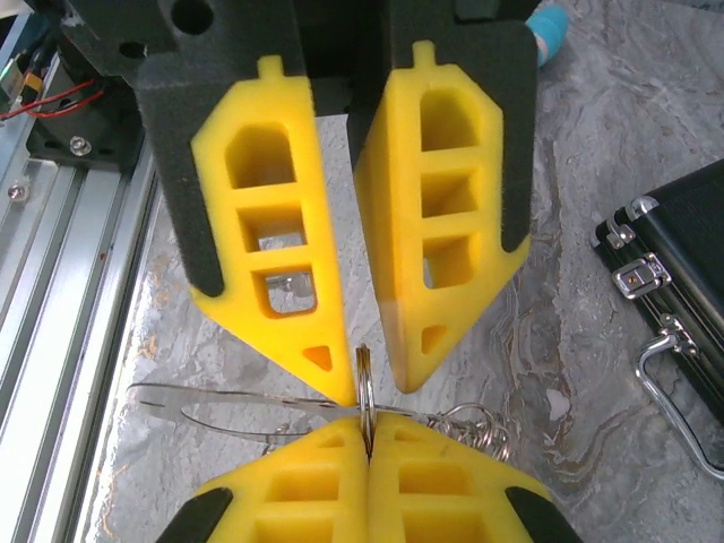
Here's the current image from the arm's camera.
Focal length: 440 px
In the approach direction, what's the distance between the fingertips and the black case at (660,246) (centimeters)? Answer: 22.4 centimeters.
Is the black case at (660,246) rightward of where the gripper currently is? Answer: Yes.
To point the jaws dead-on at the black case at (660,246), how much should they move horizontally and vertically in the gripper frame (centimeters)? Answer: Right 21.4 centimeters and down 4.6 centimeters.
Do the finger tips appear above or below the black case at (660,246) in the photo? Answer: Below.
